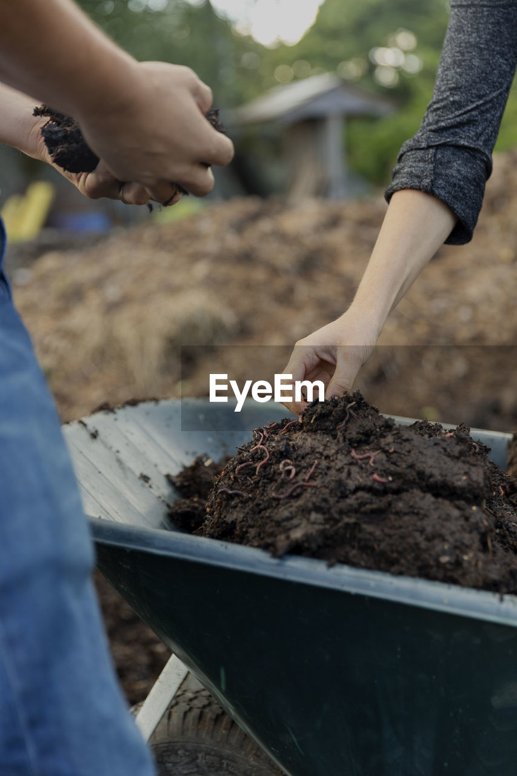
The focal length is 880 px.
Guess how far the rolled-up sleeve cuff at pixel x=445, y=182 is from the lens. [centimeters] 111.7
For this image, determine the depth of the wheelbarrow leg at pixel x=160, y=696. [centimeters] 114.3
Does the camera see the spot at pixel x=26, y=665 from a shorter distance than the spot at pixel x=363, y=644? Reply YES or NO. YES
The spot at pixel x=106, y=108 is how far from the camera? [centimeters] 74.2
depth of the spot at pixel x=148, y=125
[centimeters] 75.7
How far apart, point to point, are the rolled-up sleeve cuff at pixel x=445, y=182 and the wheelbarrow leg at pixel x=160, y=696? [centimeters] 75.8
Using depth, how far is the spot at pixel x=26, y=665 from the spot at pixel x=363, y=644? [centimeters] 32.3
